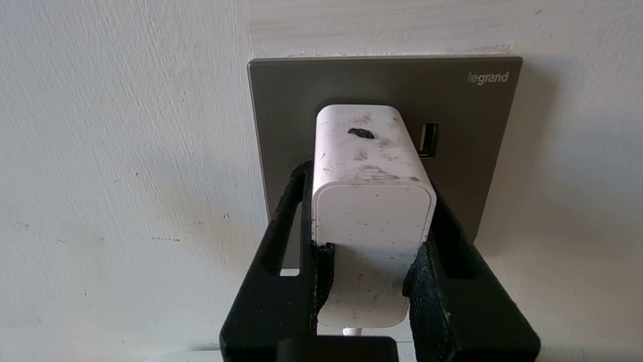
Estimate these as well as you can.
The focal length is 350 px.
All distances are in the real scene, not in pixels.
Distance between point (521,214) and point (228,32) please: approx 5.7 inches
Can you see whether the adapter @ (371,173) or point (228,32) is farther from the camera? Point (228,32).
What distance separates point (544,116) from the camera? Around 5.3 inches.
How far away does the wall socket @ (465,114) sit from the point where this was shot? I'd say 5.1 inches.
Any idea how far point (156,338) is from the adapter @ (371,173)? About 7.0 inches apart.
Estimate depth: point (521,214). 6.2 inches or so.
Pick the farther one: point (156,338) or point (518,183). Point (156,338) is further away.
